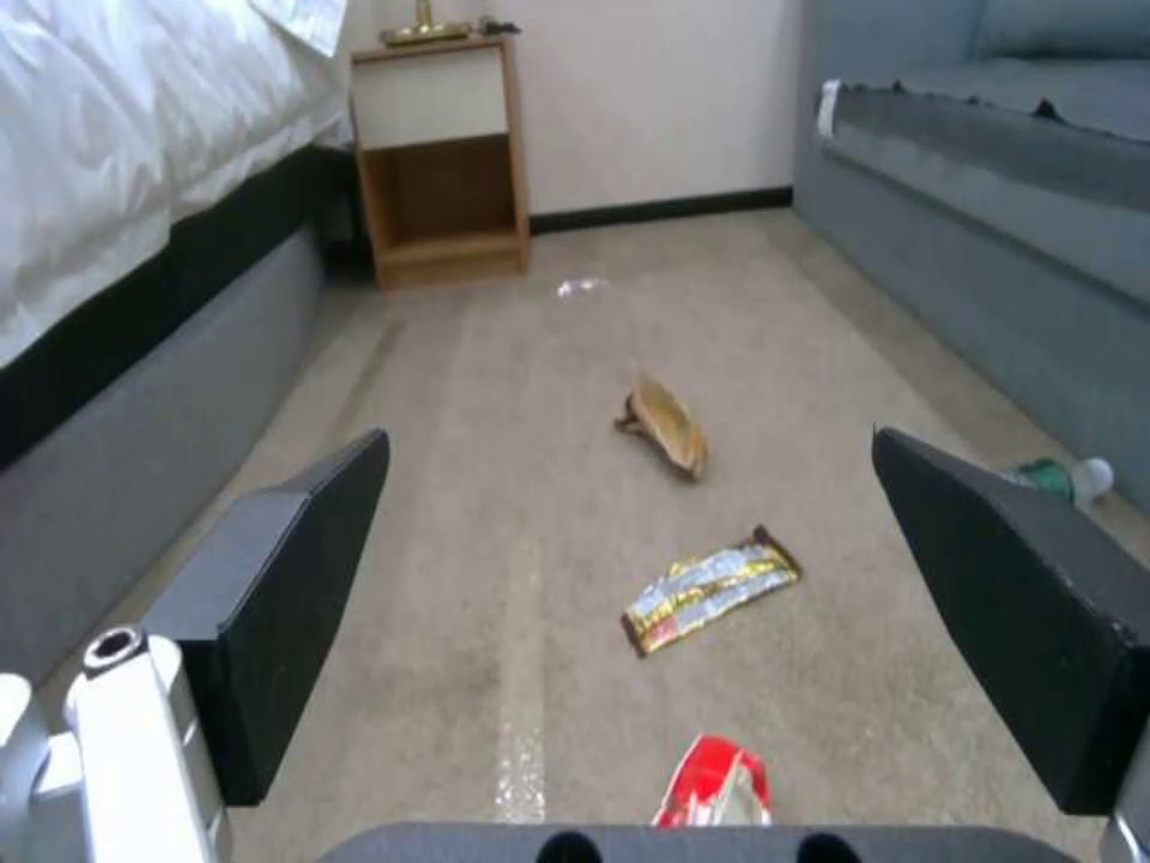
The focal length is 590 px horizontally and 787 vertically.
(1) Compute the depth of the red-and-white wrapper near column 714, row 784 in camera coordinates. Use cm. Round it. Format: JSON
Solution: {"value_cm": 45}
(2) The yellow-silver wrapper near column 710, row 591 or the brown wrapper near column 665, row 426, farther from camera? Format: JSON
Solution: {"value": "brown wrapper"}
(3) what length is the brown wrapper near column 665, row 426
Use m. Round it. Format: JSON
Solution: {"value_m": 0.15}
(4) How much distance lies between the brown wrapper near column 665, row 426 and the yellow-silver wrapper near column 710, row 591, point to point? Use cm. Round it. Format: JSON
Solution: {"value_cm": 24}
